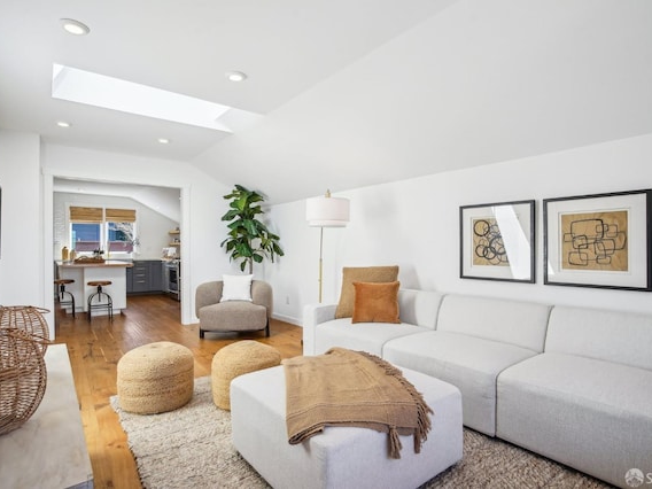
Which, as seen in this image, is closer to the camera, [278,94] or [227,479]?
[227,479]

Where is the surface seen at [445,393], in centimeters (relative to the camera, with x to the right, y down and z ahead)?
(59, 73, 190)

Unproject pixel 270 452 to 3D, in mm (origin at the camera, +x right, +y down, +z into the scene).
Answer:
(-248, 933, 1747)

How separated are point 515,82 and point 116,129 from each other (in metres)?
3.90

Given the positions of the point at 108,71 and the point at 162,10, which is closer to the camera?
the point at 162,10

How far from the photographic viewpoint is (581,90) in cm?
225

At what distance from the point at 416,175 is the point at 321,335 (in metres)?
1.79

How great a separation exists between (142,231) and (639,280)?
9.60 metres

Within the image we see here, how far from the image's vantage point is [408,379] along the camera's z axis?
2.04m

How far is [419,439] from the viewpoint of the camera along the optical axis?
1.68 meters

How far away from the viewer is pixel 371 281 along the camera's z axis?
3.64m

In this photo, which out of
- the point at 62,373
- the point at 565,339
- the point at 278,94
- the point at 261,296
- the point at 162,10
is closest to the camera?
the point at 62,373

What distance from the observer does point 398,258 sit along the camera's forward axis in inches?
159

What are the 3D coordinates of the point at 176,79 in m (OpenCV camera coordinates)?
(-1.12, -1.23, 2.94)

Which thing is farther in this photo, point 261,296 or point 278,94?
point 261,296

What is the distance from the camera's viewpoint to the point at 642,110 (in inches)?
88.1

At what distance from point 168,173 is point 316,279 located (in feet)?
8.60

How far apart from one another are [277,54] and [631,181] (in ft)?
7.97

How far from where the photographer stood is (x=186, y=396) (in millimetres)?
2717

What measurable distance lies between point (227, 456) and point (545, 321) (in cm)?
218

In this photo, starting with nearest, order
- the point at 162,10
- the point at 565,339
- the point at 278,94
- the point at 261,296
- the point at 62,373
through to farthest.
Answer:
the point at 62,373
the point at 162,10
the point at 565,339
the point at 278,94
the point at 261,296

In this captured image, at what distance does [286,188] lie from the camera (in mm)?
5237

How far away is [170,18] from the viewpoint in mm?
2160
